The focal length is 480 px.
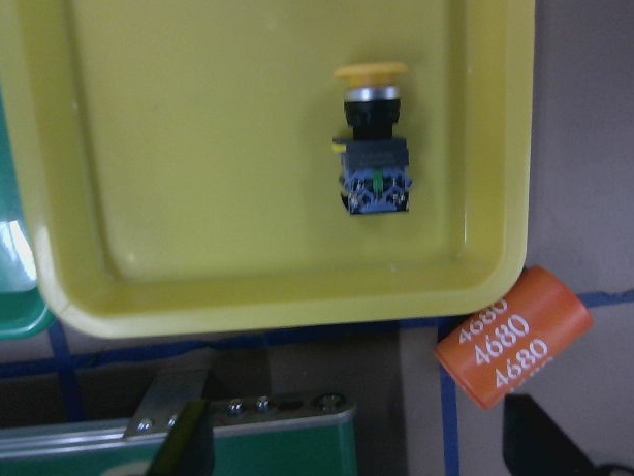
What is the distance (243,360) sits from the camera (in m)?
0.30

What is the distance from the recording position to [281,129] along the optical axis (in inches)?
10.68

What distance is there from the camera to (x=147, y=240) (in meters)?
0.28

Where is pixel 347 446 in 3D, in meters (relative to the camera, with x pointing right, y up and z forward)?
(0.015, -0.105, 0.242)

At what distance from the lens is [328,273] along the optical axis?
0.940 ft

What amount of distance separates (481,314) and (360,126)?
0.13 m

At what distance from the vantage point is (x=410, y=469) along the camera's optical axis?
1.063 ft

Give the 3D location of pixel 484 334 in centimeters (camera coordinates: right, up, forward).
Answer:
(9.4, -5.4, 27.0)

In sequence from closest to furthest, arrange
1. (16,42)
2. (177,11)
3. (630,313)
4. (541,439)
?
1. (541,439)
2. (16,42)
3. (177,11)
4. (630,313)

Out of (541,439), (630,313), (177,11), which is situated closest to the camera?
(541,439)

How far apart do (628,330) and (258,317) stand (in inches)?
9.47

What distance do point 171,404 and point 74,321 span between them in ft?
0.23

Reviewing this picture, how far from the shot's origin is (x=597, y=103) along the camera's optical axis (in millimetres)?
279

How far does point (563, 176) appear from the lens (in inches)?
11.32

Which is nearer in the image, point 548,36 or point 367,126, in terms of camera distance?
point 367,126

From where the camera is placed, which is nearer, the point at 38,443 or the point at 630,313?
the point at 38,443

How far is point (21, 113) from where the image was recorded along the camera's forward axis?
235 millimetres

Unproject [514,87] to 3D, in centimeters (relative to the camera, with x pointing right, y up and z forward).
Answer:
(10.0, 7.7, 24.3)

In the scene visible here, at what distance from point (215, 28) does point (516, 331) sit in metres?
0.23

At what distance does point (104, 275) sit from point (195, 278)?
51 millimetres

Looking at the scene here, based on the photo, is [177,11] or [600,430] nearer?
[177,11]

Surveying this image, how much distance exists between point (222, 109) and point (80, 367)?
0.18 meters

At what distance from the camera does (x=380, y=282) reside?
0.28 metres
